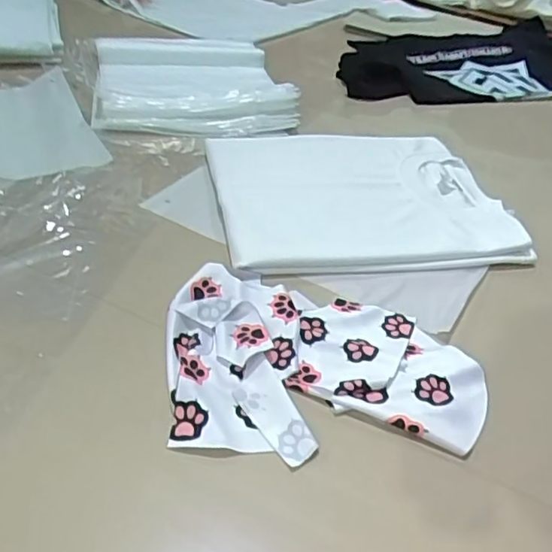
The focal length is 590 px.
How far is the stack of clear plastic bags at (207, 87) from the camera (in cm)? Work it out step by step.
Opposite edges: (94, 83), (299, 92)
True span ≈ 33.9 cm
Span in the image = √((299 - 94)² + (92 - 83)²) = 205 px
Depth = focal length · true span / span in the image = 590 · 33.9 / 205 = 97.6 cm
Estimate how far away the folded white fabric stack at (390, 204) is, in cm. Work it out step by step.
Opposite edges: (222, 227), (517, 219)
True span ≈ 39.1 cm
Span in the image = √((517 - 222)² + (227 - 219)²) = 295 px
Depth = focal length · true span / span in the image = 590 · 39.1 / 295 = 78.2 cm
